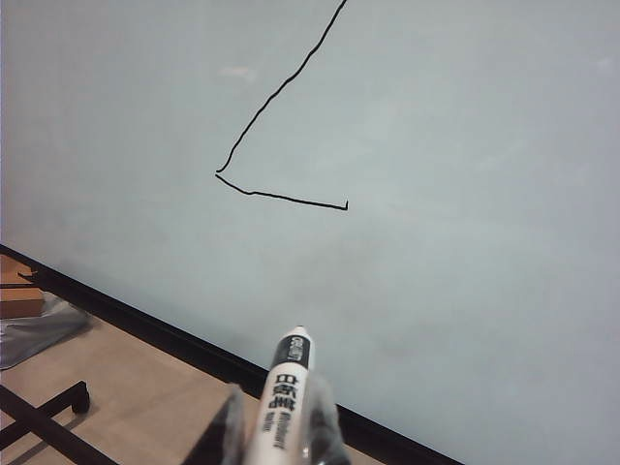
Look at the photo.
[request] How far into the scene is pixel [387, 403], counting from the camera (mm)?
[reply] 415 millimetres from the camera.
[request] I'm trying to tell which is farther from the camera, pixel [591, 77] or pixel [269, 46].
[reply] Pixel [269, 46] sits farther back.
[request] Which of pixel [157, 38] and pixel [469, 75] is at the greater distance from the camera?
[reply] The farther one is pixel [157, 38].
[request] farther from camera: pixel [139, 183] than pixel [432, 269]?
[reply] Yes.
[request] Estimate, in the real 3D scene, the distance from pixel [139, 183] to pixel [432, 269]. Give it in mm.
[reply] About 343 millimetres apart.
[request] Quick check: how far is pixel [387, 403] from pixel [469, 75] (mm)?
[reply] My estimate is 294 millimetres.
